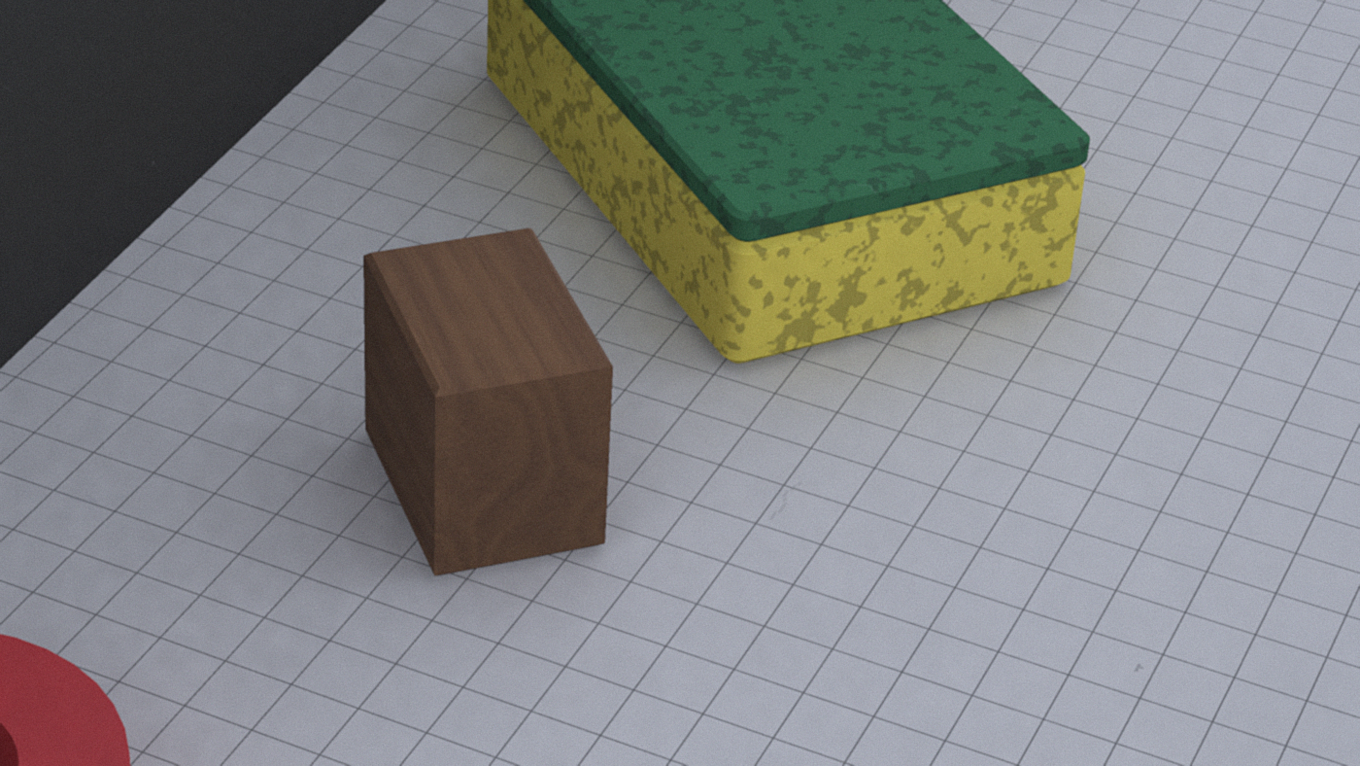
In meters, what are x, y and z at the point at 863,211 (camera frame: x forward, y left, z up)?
(0.556, -0.032, 0.030)

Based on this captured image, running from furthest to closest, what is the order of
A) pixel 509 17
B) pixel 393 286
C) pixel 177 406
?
pixel 509 17, pixel 177 406, pixel 393 286

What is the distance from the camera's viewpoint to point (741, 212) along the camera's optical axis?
1.793 feet

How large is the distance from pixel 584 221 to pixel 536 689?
13.3 centimetres

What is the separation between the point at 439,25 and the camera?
65.8cm

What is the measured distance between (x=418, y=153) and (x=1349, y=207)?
0.180m

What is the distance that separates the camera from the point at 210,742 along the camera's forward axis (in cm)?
48.0

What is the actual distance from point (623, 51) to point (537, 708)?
149mm

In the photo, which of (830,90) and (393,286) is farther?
(830,90)

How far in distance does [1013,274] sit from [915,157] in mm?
33

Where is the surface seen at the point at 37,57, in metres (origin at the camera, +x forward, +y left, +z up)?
(0.538, 0.108, 0.055)

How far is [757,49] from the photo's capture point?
0.592 meters

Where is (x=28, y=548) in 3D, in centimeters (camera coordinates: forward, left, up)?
(51.5, 10.5, -2.7)

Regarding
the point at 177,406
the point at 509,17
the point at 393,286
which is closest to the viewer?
the point at 393,286

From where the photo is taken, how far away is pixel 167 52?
1.906 ft

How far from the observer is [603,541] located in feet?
1.709

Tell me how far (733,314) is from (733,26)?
0.223 ft

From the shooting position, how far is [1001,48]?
66.2 centimetres

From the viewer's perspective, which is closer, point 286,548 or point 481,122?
point 286,548

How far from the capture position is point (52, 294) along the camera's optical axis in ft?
1.852

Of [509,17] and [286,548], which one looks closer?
[286,548]

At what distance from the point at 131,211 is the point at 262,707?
13.2cm

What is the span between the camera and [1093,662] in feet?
1.656
